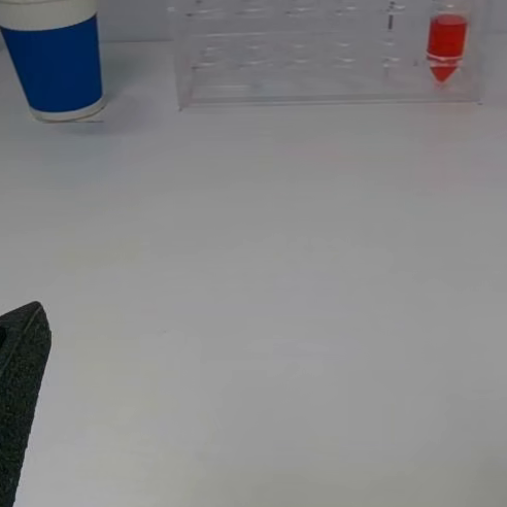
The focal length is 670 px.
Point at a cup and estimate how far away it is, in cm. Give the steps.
Location: (46, 19)
Edge pixels: (8, 50), (98, 43)
Size in the image = sqrt((98 - 8)^2 + (50 - 43)^2) = 90 px
True size: about 6.6 cm
Depth = focal length * true size / size in the image = 670 * 6.6 / 90 = 49.1 cm
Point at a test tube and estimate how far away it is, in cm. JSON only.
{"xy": [444, 44], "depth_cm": 50.6}
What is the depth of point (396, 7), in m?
0.61
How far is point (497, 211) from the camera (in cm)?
40.4
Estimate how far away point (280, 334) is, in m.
0.33
